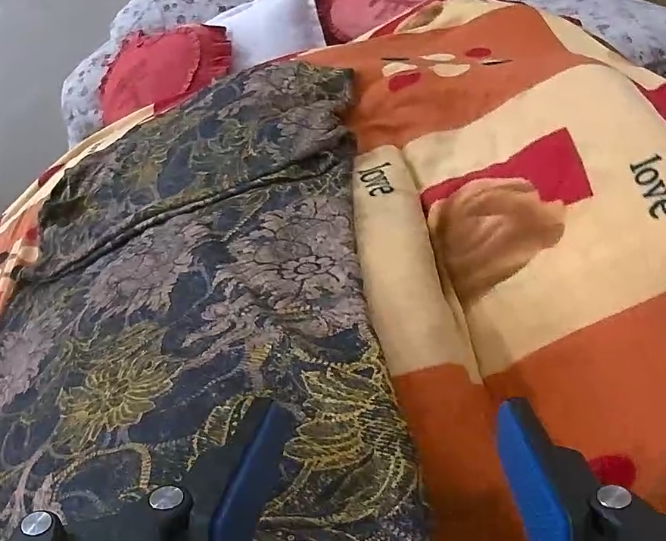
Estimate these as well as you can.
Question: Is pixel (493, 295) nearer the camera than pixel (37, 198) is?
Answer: yes

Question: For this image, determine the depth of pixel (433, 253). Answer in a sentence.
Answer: That's 30.2 centimetres.

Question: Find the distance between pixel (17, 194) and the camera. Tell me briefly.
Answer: Approximately 155.2 centimetres.

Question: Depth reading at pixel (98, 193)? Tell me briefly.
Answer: Close to 52.9 centimetres.

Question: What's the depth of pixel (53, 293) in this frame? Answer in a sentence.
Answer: The camera is 42.9 centimetres from pixel (53, 293).

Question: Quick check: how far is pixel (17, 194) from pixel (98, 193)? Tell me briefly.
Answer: 144.0 centimetres

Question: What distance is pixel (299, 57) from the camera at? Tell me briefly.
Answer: 55.4 centimetres.

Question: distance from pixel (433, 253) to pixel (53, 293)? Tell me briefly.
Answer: Roughly 38.6 centimetres in a straight line.

